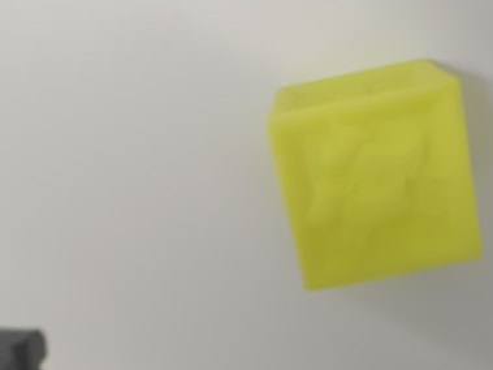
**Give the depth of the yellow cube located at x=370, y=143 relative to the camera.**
About 18.3 centimetres.

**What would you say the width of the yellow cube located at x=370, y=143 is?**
About 5.2 centimetres.

